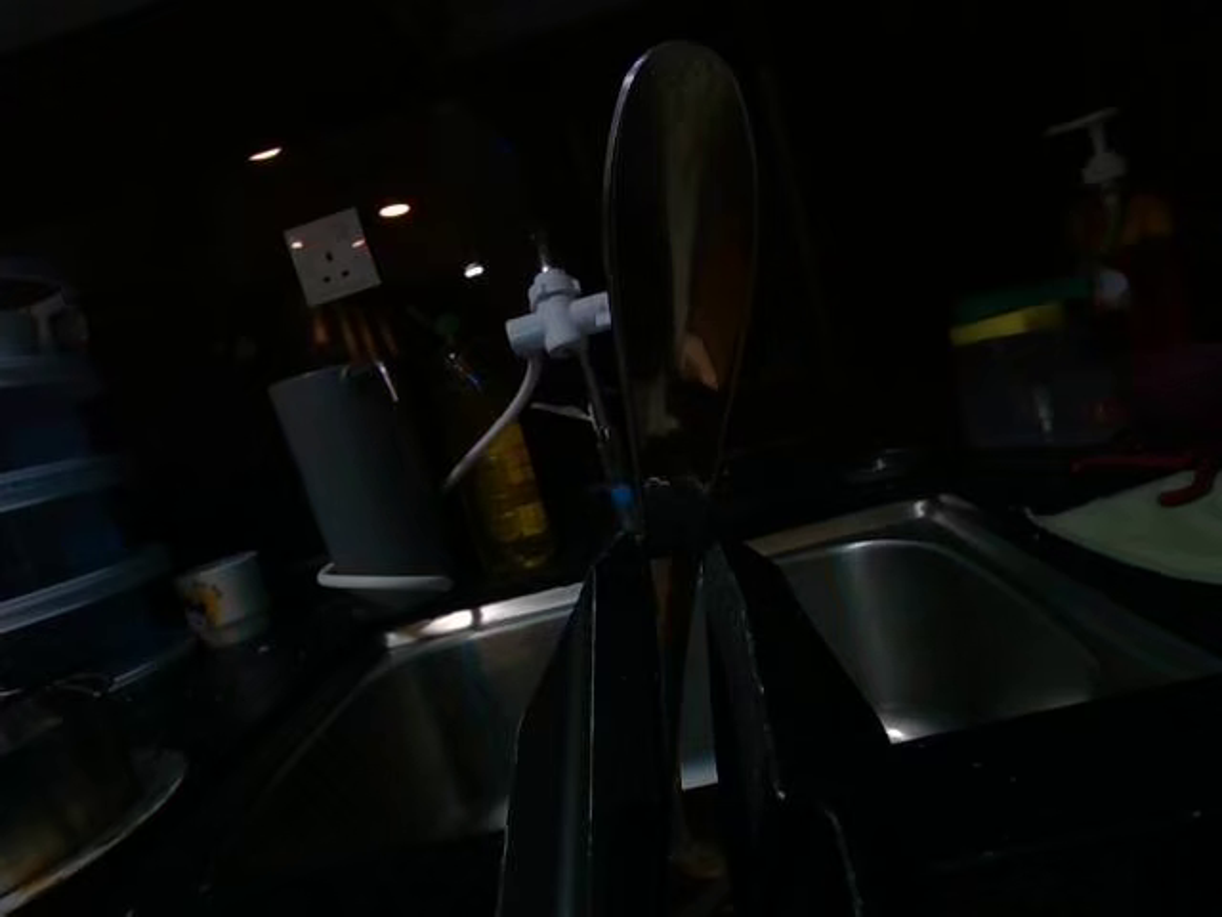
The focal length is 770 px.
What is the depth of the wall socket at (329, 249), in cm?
77.0
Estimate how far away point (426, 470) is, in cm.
74.4
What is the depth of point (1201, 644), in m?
0.32
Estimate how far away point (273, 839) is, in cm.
49.3
